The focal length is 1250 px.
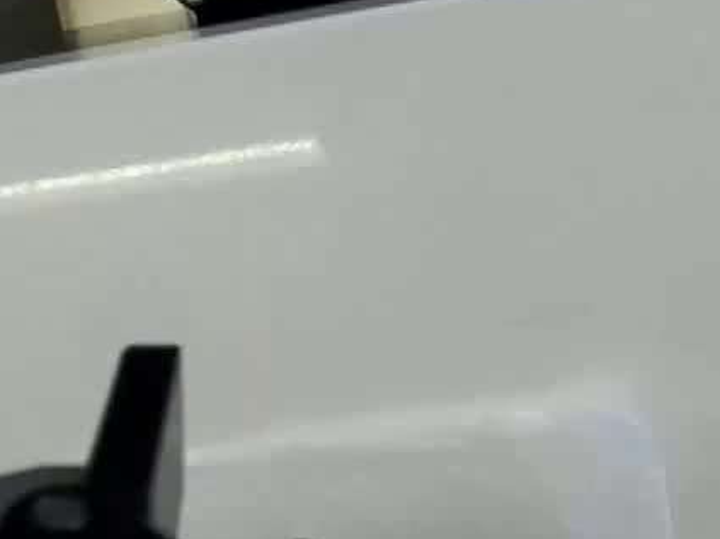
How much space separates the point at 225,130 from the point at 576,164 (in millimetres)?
100

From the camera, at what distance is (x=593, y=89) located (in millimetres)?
353

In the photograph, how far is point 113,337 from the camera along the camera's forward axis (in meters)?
0.376

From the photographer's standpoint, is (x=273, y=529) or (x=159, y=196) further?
(x=273, y=529)

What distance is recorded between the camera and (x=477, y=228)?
0.364m

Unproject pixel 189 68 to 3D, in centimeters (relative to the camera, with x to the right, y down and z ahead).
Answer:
(-4.9, -5.7, 35.4)

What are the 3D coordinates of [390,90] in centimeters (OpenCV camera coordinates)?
(0.8, -5.1, 35.4)

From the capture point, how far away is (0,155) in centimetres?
36.2

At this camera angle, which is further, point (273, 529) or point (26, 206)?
point (273, 529)

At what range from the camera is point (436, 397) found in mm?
379

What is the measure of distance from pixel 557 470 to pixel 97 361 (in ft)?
0.471

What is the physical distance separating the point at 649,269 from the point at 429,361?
2.71 inches

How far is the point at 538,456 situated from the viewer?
381 mm

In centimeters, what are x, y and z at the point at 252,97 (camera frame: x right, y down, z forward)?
(-3.1, -4.9, 35.6)

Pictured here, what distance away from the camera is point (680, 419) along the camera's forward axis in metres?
0.378

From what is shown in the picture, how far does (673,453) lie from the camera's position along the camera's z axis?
0.381 m

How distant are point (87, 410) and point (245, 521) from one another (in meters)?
0.060

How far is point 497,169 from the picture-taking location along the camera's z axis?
35.9 centimetres

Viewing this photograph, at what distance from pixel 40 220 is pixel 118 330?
4.1cm

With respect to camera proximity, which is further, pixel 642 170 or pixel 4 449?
pixel 4 449

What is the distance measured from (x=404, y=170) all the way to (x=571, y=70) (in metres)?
0.054
